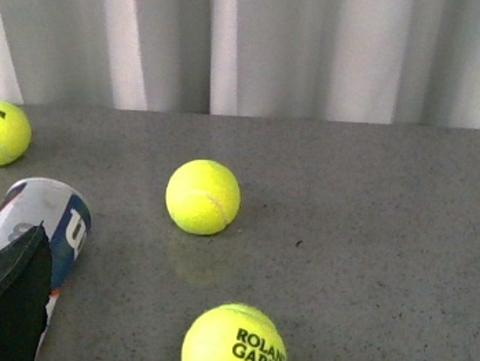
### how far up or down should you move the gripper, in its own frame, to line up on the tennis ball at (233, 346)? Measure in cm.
Move 21.1 cm down.

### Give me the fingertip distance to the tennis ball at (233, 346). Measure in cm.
Roughly 25.4 cm.

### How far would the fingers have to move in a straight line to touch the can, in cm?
It's 36.7 cm.

